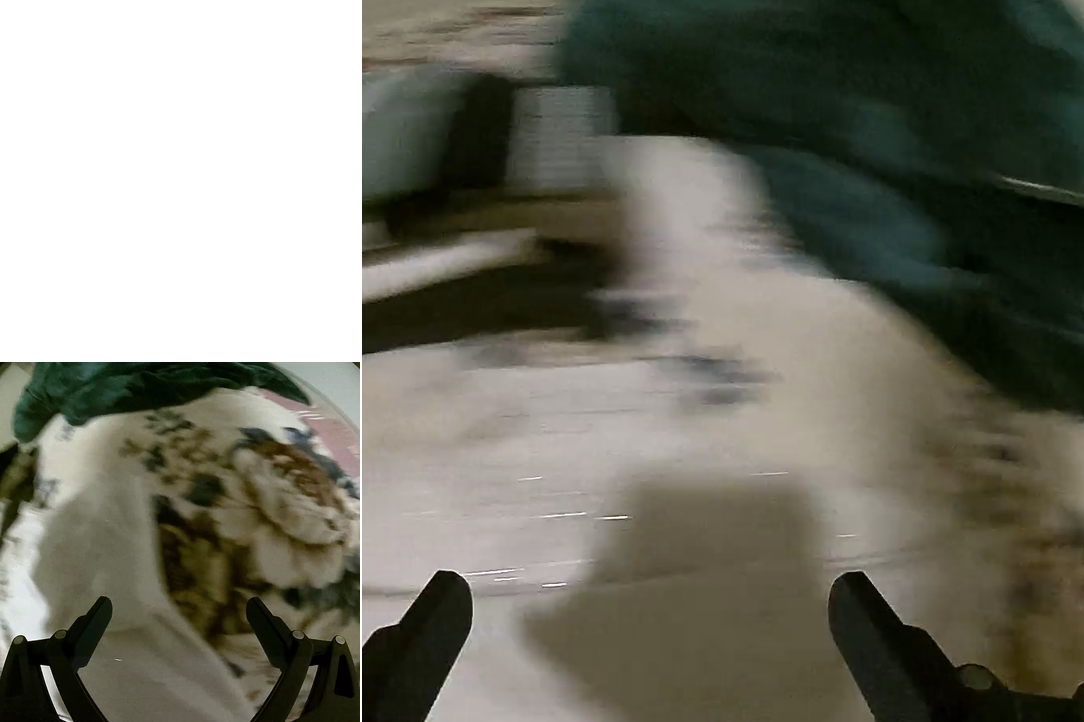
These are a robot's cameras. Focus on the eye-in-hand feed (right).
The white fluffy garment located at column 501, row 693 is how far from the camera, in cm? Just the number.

13.3

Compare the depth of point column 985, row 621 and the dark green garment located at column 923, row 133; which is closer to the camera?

point column 985, row 621

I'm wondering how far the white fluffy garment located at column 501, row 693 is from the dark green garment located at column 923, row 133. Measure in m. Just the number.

0.482

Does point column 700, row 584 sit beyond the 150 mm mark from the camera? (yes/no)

Yes

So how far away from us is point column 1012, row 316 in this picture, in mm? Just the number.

339

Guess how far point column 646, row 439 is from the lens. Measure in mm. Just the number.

225

